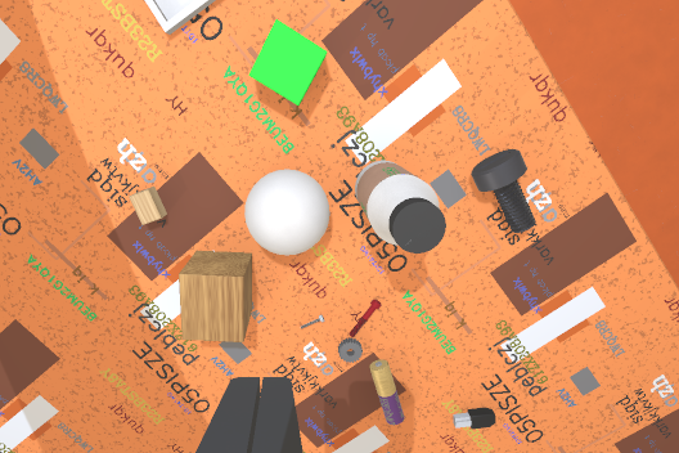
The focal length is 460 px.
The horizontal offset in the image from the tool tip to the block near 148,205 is 11.5 centimetres to the left.
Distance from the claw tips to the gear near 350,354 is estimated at 33.2 centimetres.
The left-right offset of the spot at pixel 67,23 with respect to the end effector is 16.7 centimetres to the left.
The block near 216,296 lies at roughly 35.6 centimetres from the camera.
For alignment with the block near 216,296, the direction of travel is left.
